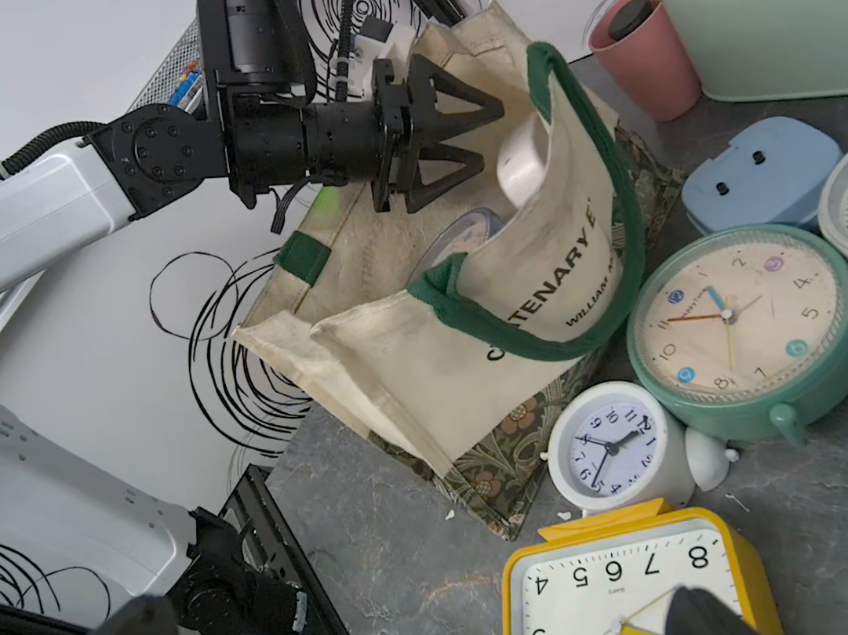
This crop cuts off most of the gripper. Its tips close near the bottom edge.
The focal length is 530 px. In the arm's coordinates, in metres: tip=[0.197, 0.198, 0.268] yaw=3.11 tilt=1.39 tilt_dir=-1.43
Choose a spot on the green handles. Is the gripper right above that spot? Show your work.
Green handles: pixel (627, 204)
Where the gripper would land: below the image
Error right in the image: about 0.048 m
Error up in the image: about 0.278 m
Image right, in the arm's axes = (cos(yaw), sin(yaw)) = (cos(3.11), sin(3.11)) = (-1.000, 0.032)
Image up, in the arm's axes = (-sin(yaw), cos(yaw)) = (-0.032, -1.000)
Move = error right * image right + error up * image up = 0.048 * (-1.000, 0.032) + 0.278 * (-0.032, -1.000) = (-0.057, -0.276) m
New position = tip + move = (0.197, 0.198) + (-0.057, -0.276) = (0.140, -0.078) m
Distance to move = sqrt((-0.057)^2 + (-0.276)^2) = 0.282 m
Lined up (within 0.02 m)? 0.282 >= 0.02, so no
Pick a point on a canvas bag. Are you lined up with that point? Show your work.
Canvas bag: pixel (441, 369)
Where the gripper would land: below the image
Error right in the image: about -0.087 m
Error up in the image: about 0.192 m
Image right, in the arm's axes = (cos(yaw), sin(yaw)) = (cos(3.11), sin(3.11)) = (-1.000, 0.032)
Image up, in the arm's axes = (-sin(yaw), cos(yaw)) = (-0.032, -1.000)
Move = error right * image right + error up * image up = -0.087 * (-1.000, 0.032) + 0.192 * (-0.032, -1.000) = (0.081, -0.195) m
New position = tip + move = (0.197, 0.198) + (0.081, -0.195) = (0.278, 0.003) m
Distance to move = sqrt(0.081^2 + (-0.195)^2) = 0.211 m
Lined up (within 0.02 m)? 0.211 >= 0.02, so no
